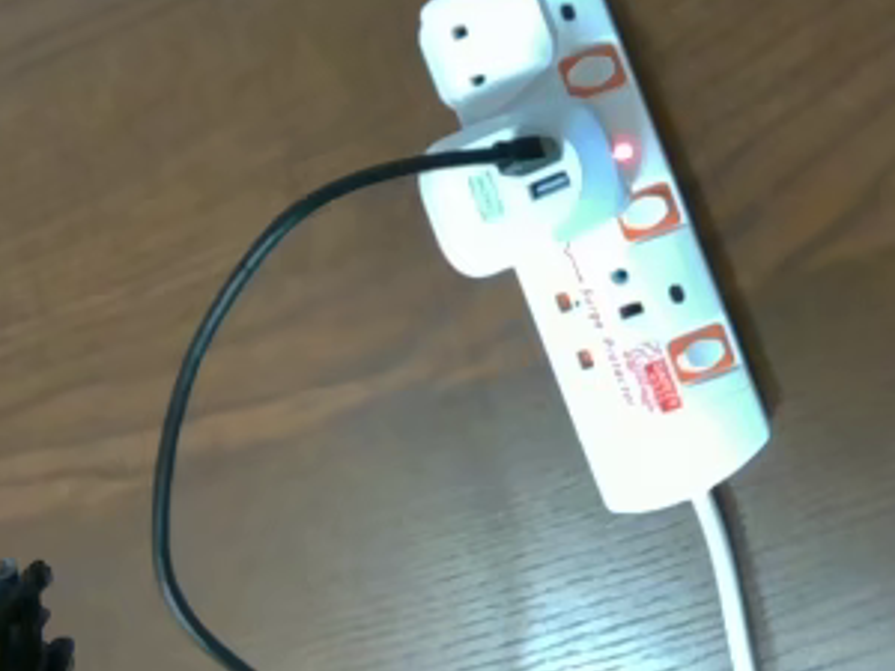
(1) How long is the plug at 514,204 at its longest point?
Solution: 6.6 centimeters.
(2) Would the plug at 514,204 go between two walls 2 centimeters apart? Answer yes or no.
Solution: No.
(3) What's the range from the camera to the white adapter at 574,219?
Solution: 32.5 centimeters.
(4) Work out how far the plug at 514,204 is from the camera's viewpoint.
Solution: 32.8 centimeters.
